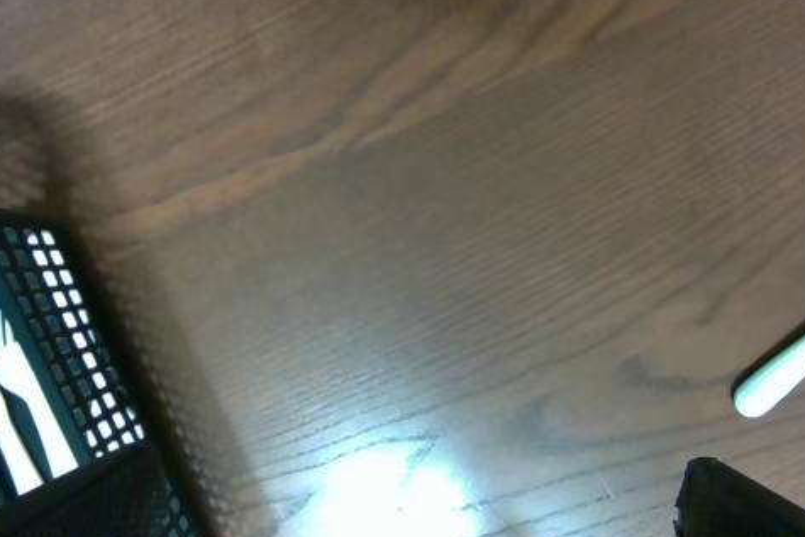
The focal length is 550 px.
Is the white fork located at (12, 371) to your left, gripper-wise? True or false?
True.
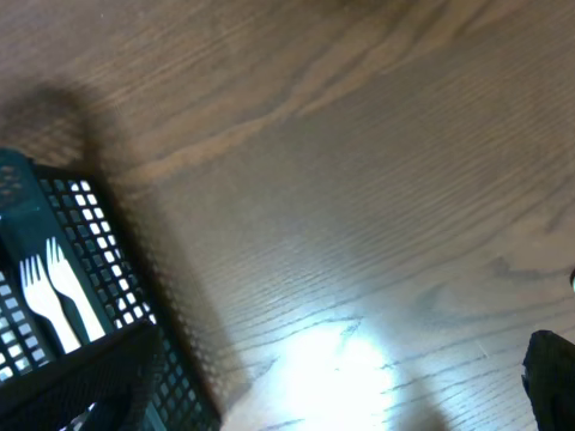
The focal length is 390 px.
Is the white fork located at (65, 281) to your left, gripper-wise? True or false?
True.
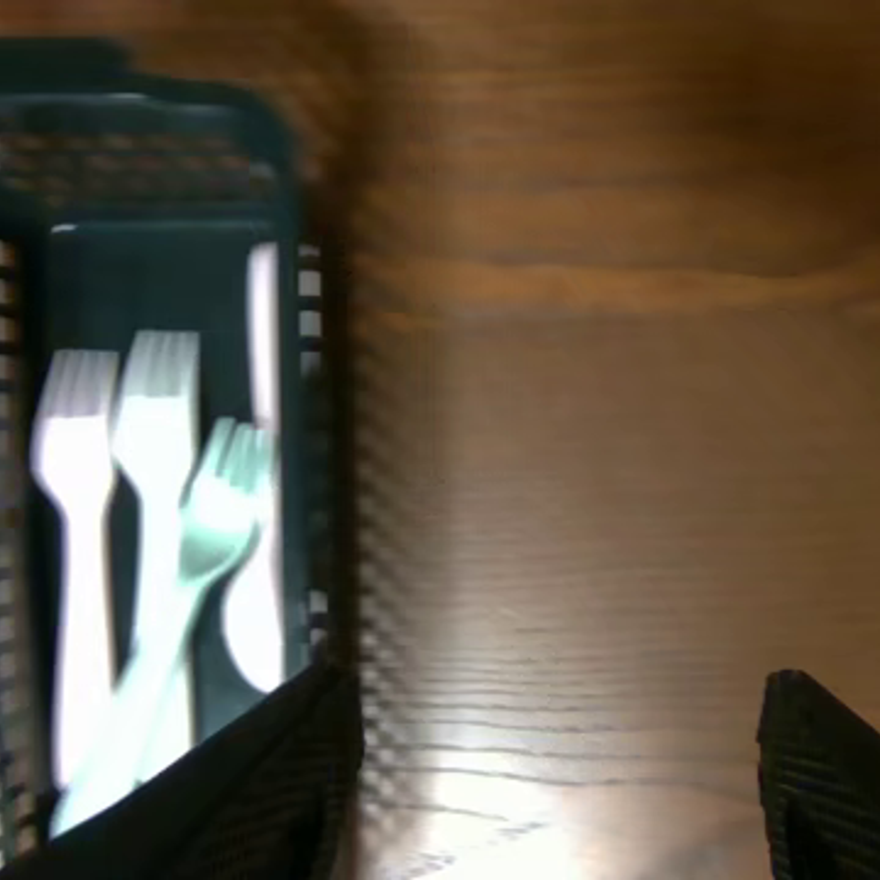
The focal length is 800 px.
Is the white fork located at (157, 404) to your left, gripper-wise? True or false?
True.
